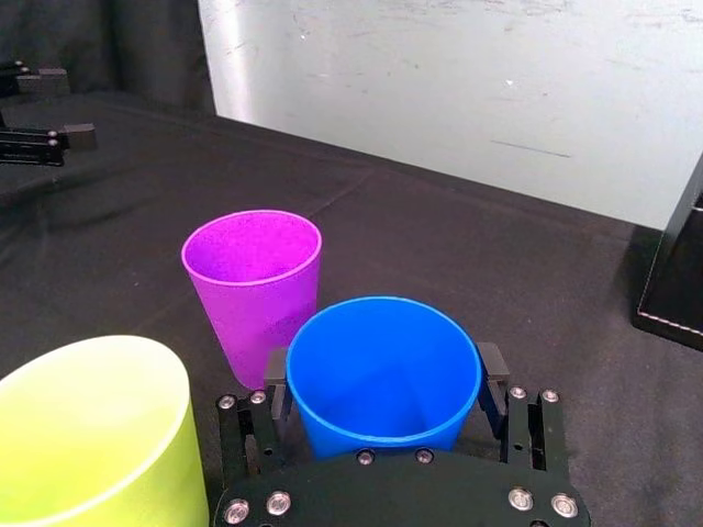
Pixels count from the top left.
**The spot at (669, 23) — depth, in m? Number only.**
0.494

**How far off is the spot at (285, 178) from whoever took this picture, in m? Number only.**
0.452

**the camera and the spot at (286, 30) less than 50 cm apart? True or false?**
False.

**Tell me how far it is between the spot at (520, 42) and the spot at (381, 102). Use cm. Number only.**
25.1

